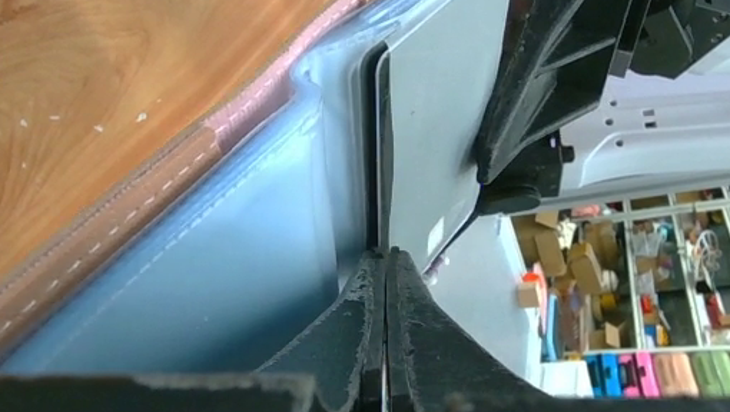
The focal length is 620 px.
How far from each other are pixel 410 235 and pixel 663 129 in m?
0.37

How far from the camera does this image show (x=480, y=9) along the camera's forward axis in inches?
5.06

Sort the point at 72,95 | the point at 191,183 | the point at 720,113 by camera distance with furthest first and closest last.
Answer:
the point at 720,113 → the point at 72,95 → the point at 191,183

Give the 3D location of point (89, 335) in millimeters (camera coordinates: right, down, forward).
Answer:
(-35, 16, 80)

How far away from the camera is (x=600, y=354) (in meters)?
4.09

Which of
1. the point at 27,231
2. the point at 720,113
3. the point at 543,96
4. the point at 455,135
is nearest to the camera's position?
the point at 455,135

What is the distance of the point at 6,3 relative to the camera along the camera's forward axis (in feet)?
0.77

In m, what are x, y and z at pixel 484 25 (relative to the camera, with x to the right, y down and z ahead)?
(0.026, -0.040, 0.134)

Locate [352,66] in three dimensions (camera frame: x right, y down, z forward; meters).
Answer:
(-0.002, -0.024, 0.106)

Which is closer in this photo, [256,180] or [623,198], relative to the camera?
[256,180]

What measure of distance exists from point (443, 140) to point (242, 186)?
0.207 feet

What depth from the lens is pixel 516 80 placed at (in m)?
0.17

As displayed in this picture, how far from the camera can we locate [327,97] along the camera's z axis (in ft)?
0.35

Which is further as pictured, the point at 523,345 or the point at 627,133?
the point at 523,345

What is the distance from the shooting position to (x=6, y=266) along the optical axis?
0.22m

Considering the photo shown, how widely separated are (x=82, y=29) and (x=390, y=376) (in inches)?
9.62

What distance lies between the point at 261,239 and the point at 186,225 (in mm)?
17

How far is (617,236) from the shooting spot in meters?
4.92

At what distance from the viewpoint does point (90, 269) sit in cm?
8.0

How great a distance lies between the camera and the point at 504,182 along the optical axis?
484mm

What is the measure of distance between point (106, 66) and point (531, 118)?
18.9 cm

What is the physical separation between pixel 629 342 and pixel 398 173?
4557mm

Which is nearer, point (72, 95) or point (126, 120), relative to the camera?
point (72, 95)
